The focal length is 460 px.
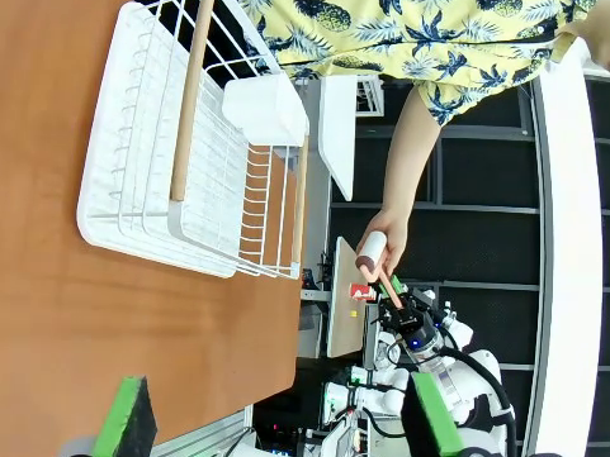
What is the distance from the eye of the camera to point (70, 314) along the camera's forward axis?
0.431 meters

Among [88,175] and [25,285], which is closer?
[25,285]

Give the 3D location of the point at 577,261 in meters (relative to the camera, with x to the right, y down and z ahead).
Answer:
(1.880, 0.197, 2.778)

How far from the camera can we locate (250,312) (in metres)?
0.942

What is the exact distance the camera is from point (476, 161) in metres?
3.181

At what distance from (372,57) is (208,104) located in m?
0.305

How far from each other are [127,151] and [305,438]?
1542mm

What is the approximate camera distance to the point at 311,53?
797 mm

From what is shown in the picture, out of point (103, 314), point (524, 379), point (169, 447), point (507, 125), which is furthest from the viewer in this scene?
point (507, 125)

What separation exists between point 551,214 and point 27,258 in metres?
3.214

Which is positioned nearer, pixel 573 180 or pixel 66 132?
pixel 66 132

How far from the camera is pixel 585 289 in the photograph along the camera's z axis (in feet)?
8.954

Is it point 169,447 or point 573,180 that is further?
point 573,180

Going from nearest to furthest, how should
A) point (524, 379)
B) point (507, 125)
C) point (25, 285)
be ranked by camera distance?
1. point (25, 285)
2. point (524, 379)
3. point (507, 125)

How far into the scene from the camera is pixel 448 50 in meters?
0.758

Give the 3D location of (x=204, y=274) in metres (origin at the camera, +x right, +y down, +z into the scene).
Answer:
(-0.164, 0.074, 0.740)

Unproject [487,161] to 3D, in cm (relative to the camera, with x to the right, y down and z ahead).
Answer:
(133.3, -50.0, 316.2)

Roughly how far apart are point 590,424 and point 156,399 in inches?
123.01

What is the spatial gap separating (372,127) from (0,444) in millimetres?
3302

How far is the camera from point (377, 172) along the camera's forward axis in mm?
3310

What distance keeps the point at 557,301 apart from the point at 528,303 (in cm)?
21.6

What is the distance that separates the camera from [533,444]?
8.559ft

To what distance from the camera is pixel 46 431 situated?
0.379 metres
